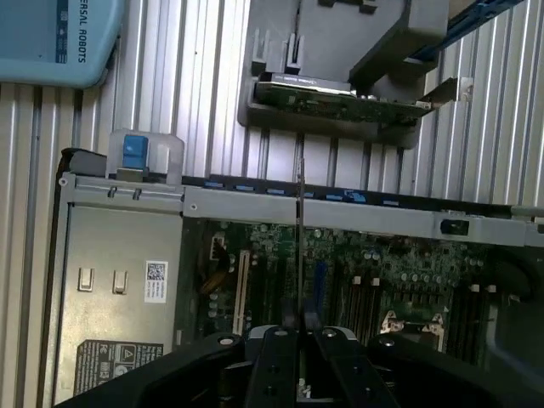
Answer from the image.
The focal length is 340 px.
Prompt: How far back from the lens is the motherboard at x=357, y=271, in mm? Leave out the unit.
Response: 364

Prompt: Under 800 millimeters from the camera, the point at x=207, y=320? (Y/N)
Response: Y

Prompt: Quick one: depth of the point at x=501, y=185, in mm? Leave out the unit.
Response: 398

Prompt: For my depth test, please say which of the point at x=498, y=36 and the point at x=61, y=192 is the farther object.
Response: point at x=498, y=36

